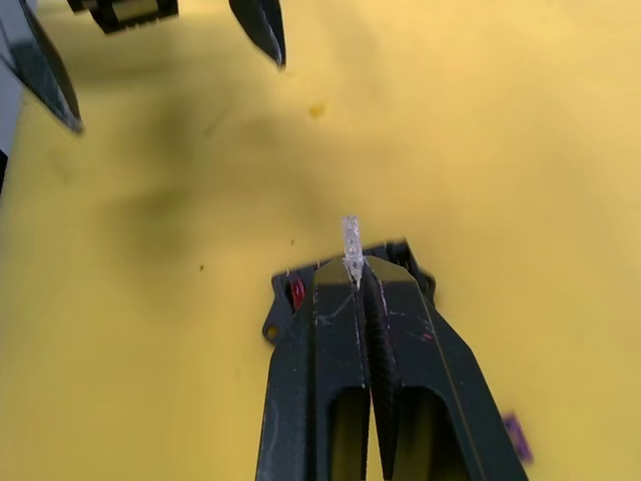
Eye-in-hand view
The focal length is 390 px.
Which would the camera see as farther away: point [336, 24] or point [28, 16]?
point [336, 24]
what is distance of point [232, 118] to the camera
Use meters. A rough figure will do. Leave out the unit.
0.24
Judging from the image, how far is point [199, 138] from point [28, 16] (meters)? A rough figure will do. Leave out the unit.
0.10
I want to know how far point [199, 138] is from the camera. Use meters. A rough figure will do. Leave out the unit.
0.23
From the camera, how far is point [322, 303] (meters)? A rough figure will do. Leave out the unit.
0.07
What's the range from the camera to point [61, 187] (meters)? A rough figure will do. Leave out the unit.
0.22
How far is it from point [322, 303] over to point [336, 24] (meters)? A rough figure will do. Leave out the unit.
0.28
